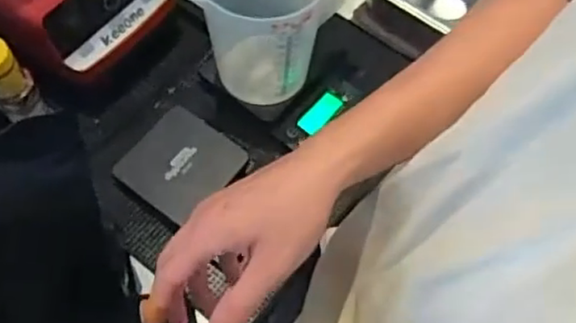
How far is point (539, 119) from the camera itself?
0.324m

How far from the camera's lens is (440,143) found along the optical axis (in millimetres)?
399

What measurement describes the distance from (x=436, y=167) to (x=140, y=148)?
48.4cm

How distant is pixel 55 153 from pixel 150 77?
0.369 m

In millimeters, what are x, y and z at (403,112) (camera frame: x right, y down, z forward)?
(80, -34, 445)

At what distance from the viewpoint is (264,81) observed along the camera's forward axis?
2.734 ft

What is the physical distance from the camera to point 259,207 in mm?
439

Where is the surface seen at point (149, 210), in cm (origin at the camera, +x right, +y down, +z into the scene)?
(-16.6, 5.9, 77.3)

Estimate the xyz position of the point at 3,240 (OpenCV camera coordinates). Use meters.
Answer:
(-0.264, 0.073, 0.599)

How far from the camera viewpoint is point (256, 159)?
2.660 ft

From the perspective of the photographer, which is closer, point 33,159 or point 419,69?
point 419,69

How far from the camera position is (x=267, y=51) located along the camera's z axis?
834 mm

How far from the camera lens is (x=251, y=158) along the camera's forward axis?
0.809 metres

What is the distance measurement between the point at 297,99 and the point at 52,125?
379 millimetres

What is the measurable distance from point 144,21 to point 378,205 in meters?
0.468

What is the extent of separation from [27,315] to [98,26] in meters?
0.344

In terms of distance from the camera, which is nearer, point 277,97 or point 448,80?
point 448,80

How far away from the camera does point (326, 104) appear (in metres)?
0.834

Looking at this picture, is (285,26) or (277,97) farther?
(277,97)

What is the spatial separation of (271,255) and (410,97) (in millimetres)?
147

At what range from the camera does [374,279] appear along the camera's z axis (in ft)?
1.593

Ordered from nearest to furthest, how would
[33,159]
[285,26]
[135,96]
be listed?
1. [33,159]
2. [285,26]
3. [135,96]

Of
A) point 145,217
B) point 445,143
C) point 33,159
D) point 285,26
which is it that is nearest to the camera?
point 445,143
